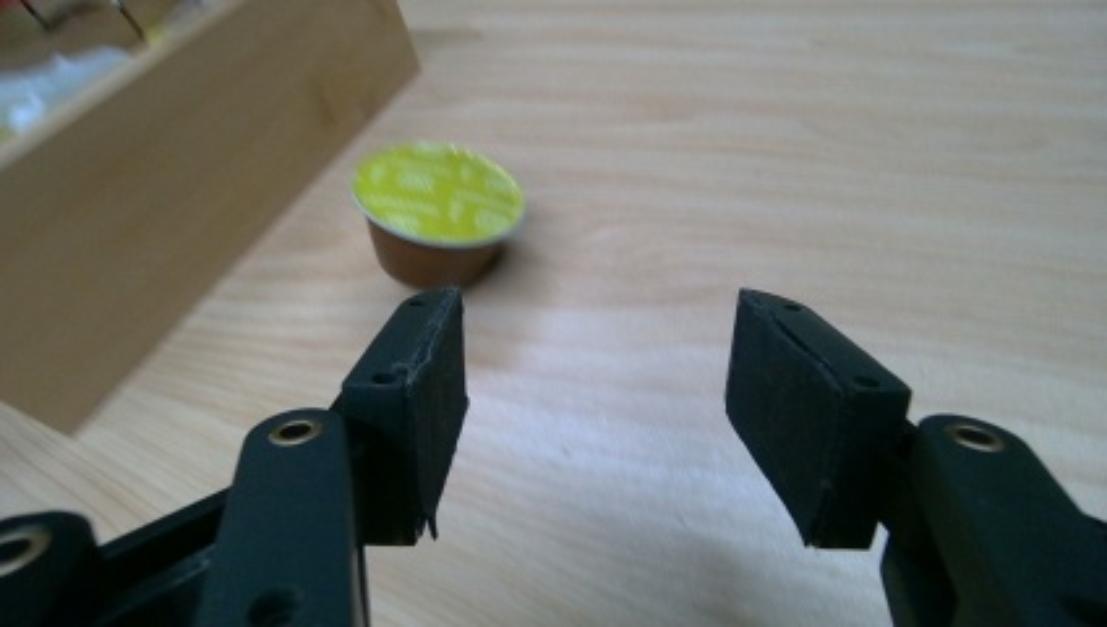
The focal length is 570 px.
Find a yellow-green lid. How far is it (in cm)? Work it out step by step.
Pixel: (437, 194)
Edge pixels: (353, 195), (520, 195)
Size in the image = 520 − 353 = 167 px
Actual size ≈ 5.1 cm
Distance from the camera = focal length × actual size ÷ size in the image = 570 × 5.1 ÷ 167 = 17.4 cm
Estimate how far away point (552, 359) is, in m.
0.171
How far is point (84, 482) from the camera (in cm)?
17.4
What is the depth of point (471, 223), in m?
0.170
